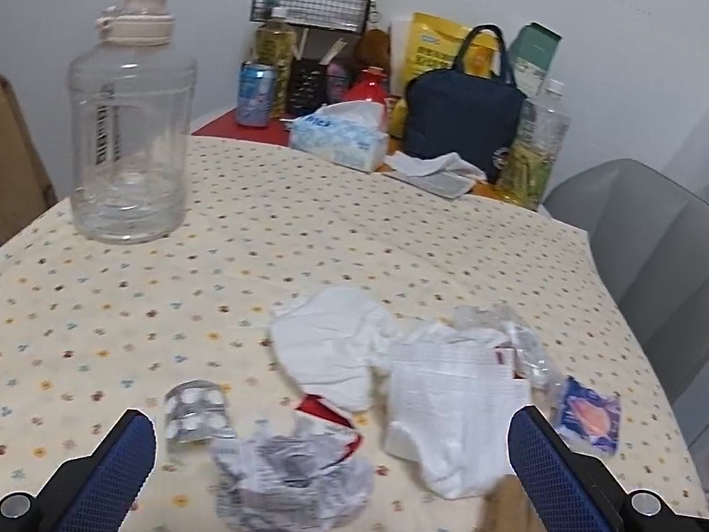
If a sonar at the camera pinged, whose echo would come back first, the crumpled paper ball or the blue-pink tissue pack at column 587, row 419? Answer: The crumpled paper ball.
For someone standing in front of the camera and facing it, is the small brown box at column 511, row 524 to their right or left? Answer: Left.
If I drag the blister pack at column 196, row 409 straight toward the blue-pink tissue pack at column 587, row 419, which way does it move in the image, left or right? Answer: Right.
